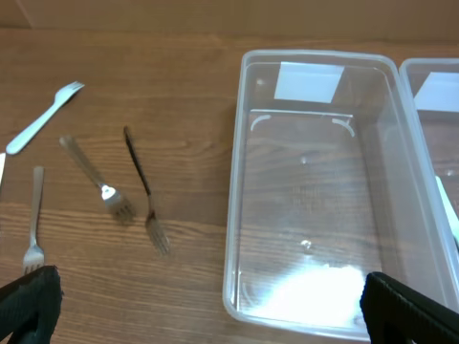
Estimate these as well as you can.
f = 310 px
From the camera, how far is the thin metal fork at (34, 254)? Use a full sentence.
In this image, the depth of the thin metal fork at (34, 254) is roughly 36.1 cm.
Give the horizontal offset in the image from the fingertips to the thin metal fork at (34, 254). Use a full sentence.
Lining my fingers up with the thin metal fork at (34, 254) takes a sideways move of 20.9 cm left.
